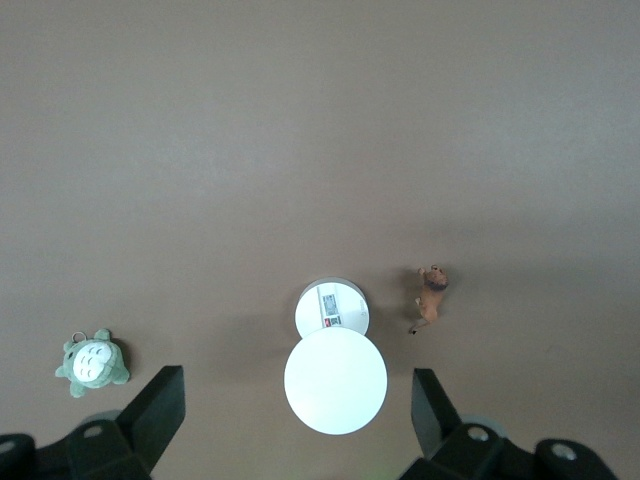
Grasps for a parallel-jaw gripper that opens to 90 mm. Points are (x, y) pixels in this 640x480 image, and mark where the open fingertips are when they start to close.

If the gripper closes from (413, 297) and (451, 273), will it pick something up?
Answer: Yes

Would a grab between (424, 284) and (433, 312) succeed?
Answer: No

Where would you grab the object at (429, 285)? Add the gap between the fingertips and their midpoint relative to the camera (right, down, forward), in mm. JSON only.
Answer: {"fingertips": [[416, 292], [447, 294]], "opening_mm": 49, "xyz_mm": [167, 76, 595]}

